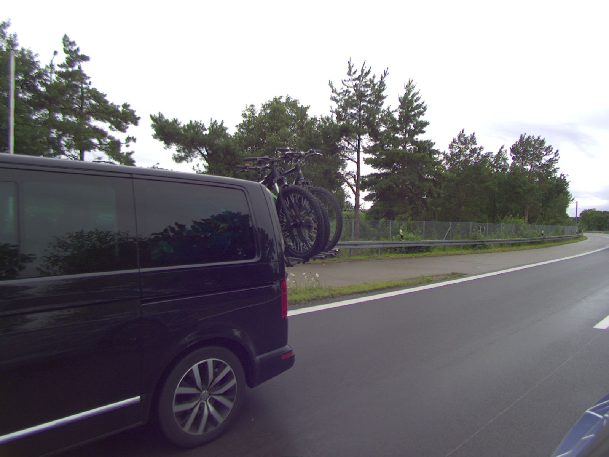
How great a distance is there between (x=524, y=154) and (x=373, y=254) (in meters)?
36.8

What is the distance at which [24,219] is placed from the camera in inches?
77.8

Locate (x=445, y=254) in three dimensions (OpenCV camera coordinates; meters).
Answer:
(7.67, 1.34, 20.73)

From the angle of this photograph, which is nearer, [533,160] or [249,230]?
[249,230]

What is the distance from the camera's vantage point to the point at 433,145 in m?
28.3

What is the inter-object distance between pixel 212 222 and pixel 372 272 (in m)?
10.8

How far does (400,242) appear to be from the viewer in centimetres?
1968

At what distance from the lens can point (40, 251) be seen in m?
2.03

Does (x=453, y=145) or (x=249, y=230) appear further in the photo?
(x=453, y=145)

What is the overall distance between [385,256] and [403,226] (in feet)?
14.4

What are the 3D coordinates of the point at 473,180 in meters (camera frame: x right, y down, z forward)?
(15.62, -4.28, 35.39)

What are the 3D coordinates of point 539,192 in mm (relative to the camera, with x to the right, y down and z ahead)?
(30174, -4402, 49285)

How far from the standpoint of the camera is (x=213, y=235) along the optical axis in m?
2.70

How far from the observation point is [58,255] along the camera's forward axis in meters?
1.97

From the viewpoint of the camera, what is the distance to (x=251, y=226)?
111 inches

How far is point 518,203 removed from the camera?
139 ft

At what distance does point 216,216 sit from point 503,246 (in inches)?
1122

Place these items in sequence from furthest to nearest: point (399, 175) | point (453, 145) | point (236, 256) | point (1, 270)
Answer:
point (453, 145) → point (399, 175) → point (236, 256) → point (1, 270)

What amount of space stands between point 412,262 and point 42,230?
612 inches

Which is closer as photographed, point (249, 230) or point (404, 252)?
point (249, 230)

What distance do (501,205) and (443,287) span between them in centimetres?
3692

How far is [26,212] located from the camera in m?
1.99

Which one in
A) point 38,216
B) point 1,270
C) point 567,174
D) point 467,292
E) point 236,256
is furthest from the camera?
point 567,174
